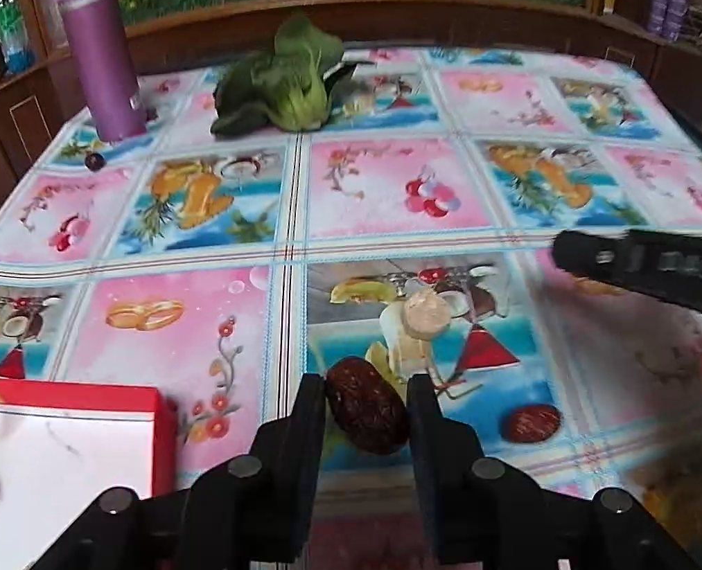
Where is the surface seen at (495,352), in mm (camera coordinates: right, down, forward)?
(74, 35, 210)

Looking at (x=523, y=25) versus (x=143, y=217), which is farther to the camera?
(x=523, y=25)

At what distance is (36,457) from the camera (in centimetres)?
16.2

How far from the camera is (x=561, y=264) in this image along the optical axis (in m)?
0.178

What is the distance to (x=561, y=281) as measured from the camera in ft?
0.785

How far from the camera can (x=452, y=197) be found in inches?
11.68

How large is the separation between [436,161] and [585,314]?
0.567 ft

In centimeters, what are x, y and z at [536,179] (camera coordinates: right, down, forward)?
(14.9, -8.5, 31.4)

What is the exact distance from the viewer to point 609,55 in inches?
42.34

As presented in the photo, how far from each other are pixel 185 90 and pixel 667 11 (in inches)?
57.53

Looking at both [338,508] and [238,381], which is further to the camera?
[238,381]

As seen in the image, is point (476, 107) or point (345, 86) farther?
point (345, 86)

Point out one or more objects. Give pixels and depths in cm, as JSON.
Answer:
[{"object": "small dark fruit", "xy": [95, 163], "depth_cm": 34.9}, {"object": "leafy green vegetable", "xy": [285, 88], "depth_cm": 32.9}, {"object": "purple bottle", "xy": [98, 47], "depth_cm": 32.1}, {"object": "dark red date", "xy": [368, 411], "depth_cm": 11.1}, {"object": "patterned tablecloth", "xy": [202, 324], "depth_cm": 22.9}, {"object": "red box", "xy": [21, 404], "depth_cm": 17.2}]

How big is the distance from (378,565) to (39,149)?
1.509 m

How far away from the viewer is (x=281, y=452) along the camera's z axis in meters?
0.086

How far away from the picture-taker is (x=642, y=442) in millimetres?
167

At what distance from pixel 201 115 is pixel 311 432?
0.415m

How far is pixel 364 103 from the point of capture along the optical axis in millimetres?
411
